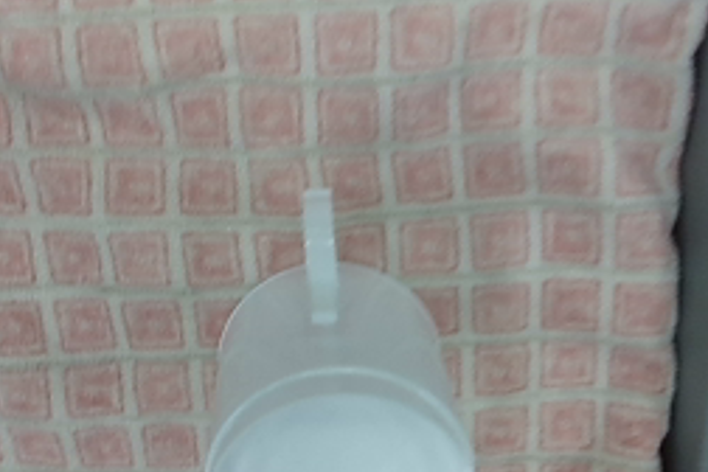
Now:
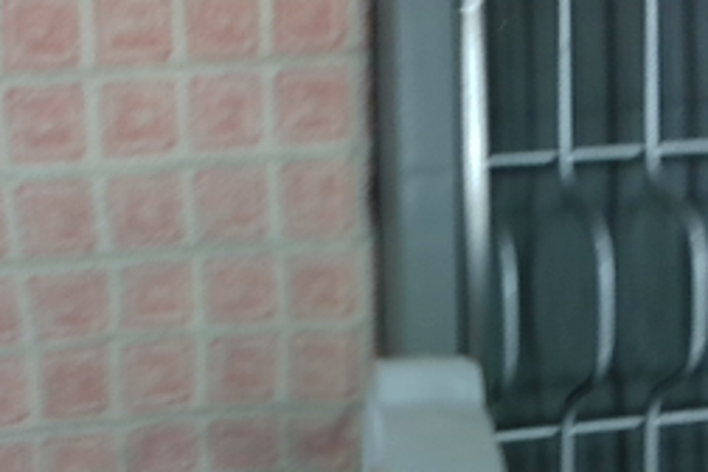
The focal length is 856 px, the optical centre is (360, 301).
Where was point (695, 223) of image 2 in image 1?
out of view
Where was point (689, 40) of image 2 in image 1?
out of view
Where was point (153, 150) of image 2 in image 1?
out of view
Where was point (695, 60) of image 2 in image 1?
out of view
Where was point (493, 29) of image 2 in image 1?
out of view
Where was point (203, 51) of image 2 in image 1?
out of view
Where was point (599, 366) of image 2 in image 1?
out of view
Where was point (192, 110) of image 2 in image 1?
out of view
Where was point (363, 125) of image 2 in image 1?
out of view
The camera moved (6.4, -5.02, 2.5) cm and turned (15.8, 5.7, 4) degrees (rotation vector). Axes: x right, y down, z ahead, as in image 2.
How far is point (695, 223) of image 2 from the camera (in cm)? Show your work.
Same point in image 1: out of view, so can't triangulate
Depth ~ 31.9 cm
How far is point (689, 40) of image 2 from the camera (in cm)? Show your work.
Same point in image 1: out of view, so can't triangulate
Depth ~ 31.3 cm
